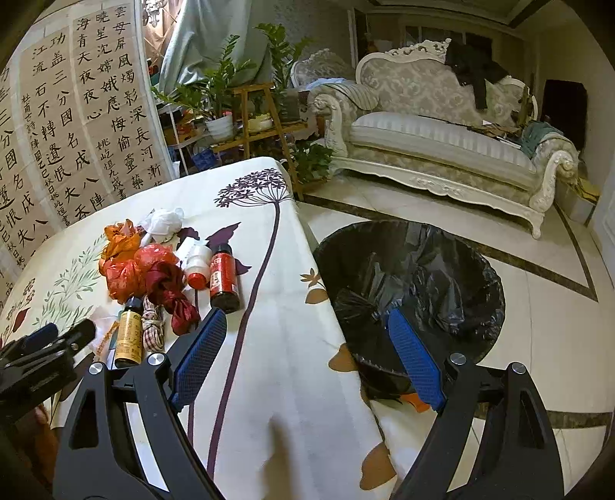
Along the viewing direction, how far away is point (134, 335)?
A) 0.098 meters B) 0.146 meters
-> B) 0.146 meters
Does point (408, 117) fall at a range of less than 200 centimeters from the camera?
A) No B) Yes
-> B) Yes
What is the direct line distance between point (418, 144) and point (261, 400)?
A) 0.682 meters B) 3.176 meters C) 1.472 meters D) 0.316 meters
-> C) 1.472 meters
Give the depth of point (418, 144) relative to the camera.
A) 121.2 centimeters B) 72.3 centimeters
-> A) 121.2 centimeters
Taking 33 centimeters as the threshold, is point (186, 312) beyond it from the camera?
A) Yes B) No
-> B) No
